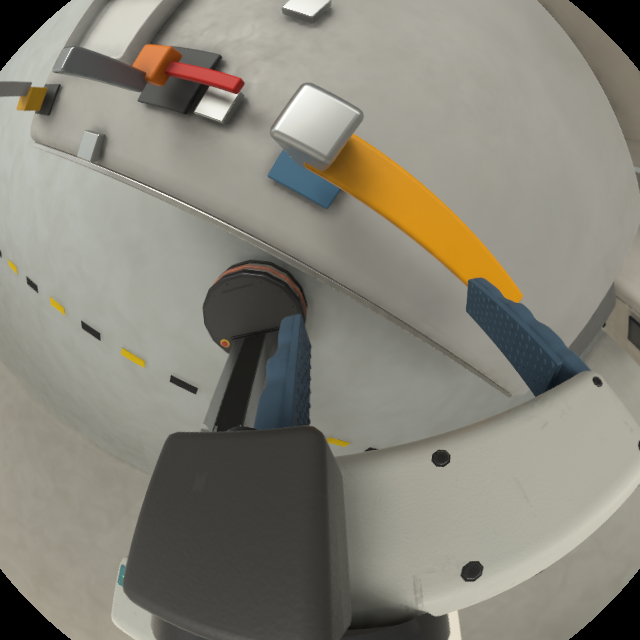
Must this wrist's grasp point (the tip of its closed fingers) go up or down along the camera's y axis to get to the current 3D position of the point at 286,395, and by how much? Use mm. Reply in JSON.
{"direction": "down", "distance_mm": 22}

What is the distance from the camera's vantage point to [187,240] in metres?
1.098

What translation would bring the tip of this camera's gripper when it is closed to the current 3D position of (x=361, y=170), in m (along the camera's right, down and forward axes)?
(0.032, -0.095, -0.010)

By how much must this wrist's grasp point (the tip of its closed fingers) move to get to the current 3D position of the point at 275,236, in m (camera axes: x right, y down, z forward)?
(-0.056, -0.124, 0.193)

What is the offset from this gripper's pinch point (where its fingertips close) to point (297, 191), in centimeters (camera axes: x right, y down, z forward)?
(-2.1, -16.7, 14.1)

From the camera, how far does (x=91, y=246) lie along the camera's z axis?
3.414 ft

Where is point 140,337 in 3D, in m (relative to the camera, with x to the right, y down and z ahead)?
(-1.286, 0.125, 1.420)

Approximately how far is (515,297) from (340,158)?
19.0 cm

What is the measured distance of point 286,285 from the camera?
1007mm

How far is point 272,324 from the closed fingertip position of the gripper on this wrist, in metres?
0.980

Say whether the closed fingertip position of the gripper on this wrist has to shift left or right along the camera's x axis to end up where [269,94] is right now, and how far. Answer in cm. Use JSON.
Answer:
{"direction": "left", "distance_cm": 5.8}

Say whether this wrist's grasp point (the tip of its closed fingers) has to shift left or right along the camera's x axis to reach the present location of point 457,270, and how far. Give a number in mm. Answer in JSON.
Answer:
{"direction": "right", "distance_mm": 111}

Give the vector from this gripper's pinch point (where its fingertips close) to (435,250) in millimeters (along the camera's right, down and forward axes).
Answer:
(88, -54, 17)

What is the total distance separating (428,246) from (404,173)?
0.173 ft

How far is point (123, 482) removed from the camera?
2554 mm

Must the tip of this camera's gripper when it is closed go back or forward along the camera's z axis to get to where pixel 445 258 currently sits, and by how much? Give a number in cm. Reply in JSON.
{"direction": "forward", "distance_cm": 2.0}

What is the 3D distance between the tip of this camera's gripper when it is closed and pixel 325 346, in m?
1.345

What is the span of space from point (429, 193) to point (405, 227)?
0.096 ft

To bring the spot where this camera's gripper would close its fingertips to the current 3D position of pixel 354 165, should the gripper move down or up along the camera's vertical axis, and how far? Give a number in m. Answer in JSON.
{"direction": "up", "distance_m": 0.098}

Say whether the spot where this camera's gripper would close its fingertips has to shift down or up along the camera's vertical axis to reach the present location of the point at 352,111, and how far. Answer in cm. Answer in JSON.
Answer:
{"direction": "up", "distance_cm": 8.6}
